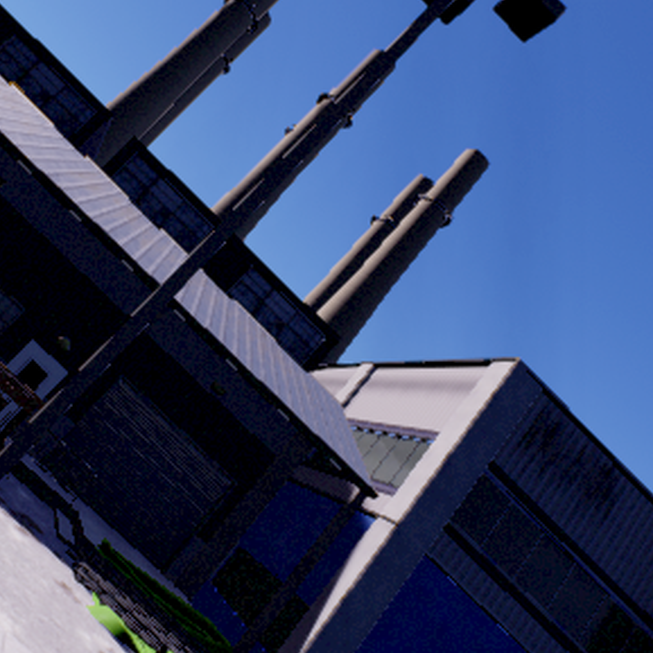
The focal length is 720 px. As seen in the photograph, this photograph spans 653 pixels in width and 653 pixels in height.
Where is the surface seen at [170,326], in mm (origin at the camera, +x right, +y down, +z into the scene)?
(-5082, -58, 22754)

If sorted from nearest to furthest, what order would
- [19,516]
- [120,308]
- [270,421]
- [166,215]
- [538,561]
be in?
[19,516]
[538,561]
[120,308]
[270,421]
[166,215]

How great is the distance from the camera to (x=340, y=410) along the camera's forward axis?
2373cm

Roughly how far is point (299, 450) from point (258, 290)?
21.5ft

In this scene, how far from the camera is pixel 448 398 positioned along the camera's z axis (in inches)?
797

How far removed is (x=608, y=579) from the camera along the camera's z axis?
761 inches

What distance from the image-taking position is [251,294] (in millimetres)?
27154

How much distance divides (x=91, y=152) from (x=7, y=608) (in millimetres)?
22305

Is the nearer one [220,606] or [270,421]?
[220,606]

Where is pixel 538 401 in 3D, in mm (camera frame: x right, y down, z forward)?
(5134, 1762, 18939)

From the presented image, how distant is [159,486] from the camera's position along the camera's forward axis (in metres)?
22.6

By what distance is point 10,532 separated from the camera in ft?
40.3

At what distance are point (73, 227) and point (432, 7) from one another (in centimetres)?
1577

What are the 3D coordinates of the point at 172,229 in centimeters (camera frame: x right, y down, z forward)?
(-580, -366, 2613)

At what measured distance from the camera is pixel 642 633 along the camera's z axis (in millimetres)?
19762

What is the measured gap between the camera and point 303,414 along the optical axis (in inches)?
732

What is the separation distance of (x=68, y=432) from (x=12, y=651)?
49.0 ft

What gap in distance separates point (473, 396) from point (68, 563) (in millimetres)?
10296

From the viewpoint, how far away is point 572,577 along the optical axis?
752 inches

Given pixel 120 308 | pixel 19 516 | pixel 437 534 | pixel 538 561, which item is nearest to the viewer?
pixel 19 516

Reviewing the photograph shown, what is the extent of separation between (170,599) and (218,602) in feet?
18.0

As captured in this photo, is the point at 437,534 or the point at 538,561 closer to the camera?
the point at 437,534

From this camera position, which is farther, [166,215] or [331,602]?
[166,215]
